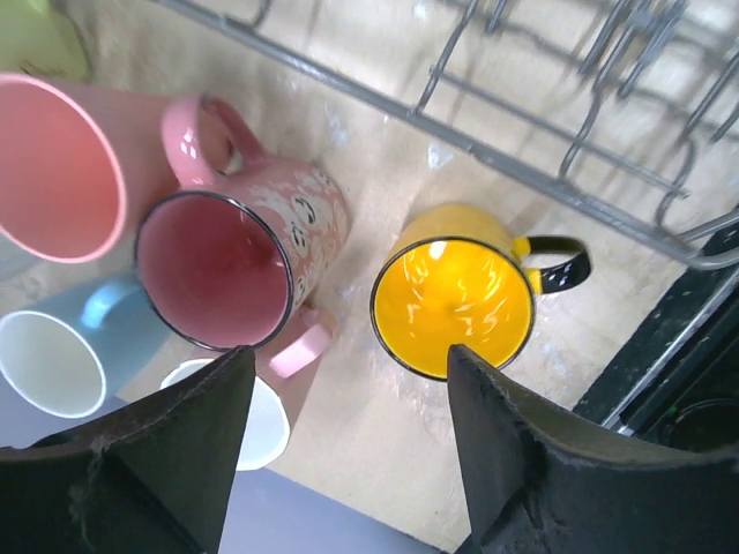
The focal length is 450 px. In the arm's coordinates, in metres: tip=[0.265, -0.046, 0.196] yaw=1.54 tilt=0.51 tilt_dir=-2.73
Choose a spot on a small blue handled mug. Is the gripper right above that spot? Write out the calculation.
Small blue handled mug: pixel (83, 372)
Where the gripper would land: (399, 264)
Error right in the image ≈ -0.239 m
Error up in the image ≈ -0.110 m
Image right, in the arm's axes = (cos(yaw), sin(yaw)) = (cos(1.54), sin(1.54)) = (0.031, 1.000)
Image up, in the arm's axes = (-sin(yaw), cos(yaw)) = (-1.000, 0.031)
Move = error right × image right + error up × image up = -0.239 × (0.031, 1.000) + (-0.110) × (-1.000, 0.031) = (0.103, -0.242) m
New position = tip + move = (0.265, -0.046) + (0.103, -0.242) = (0.368, -0.288) m
Length of the move = √(0.103² + (-0.242)²) = 0.263 m
Lined up (within 0.02 m)? 0.263 ≥ 0.02, so no
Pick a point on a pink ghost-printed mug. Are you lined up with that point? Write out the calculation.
Pink ghost-printed mug: pixel (234, 248)
Where the gripper would land: (399, 264)
Error right in the image ≈ -0.118 m
Error up in the image ≈ -0.014 m (as if seen from straight overhead; perspective puts the point's pixel above the landing spot)
Image right, in the arm's axes = (cos(yaw), sin(yaw)) = (cos(1.54), sin(1.54)) = (0.031, 1.000)
Image up, in the arm's axes = (-sin(yaw), cos(yaw)) = (-1.000, 0.031)
Move = error right × image right + error up × image up = -0.118 × (0.031, 1.000) + (-0.014) × (-1.000, 0.031) = (0.010, -0.118) m
New position = tip + move = (0.265, -0.046) + (0.010, -0.118) = (0.275, -0.164) m
Length of the move = √(0.010² + (-0.118)²) = 0.118 m
Lined up (within 0.02 m)? 0.118 ≥ 0.02, so no
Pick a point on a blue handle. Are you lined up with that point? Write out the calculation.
Blue handle: pixel (124, 285)
Where the gripper would land: (399, 264)
Error right in the image ≈ -0.174 m
Error up in the image ≈ -0.029 m
Image right, in the arm's axes = (cos(yaw), sin(yaw)) = (cos(1.54), sin(1.54)) = (0.031, 1.000)
Image up, in the arm's axes = (-sin(yaw), cos(yaw)) = (-1.000, 0.031)
Move = error right × image right + error up × image up = -0.174 × (0.031, 1.000) + (-0.029) × (-1.000, 0.031) = (0.024, -0.175) m
New position = tip + move = (0.265, -0.046) + (0.024, -0.175) = (0.289, -0.221) m
Length of the move = √(0.024² + (-0.175)²) = 0.177 m
Lined up (within 0.02 m)? 0.177 ≥ 0.02, so no
